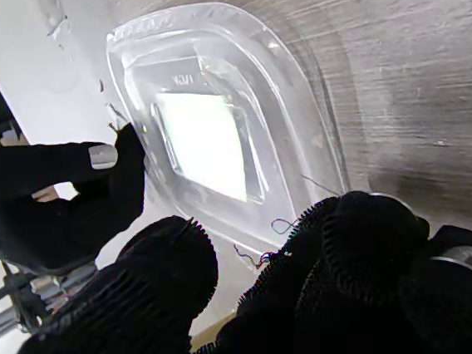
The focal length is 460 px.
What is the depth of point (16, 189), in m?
0.237
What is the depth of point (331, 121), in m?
0.154
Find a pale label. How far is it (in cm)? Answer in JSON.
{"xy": [226, 130], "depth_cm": 21.3}
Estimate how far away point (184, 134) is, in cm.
25.2
